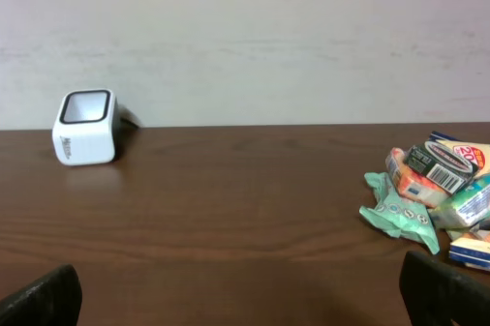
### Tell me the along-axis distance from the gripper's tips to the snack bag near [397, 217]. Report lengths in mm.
213

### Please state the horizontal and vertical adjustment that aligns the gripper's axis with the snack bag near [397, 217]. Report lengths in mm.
right by 175 and down by 110

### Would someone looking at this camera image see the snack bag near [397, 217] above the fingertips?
yes

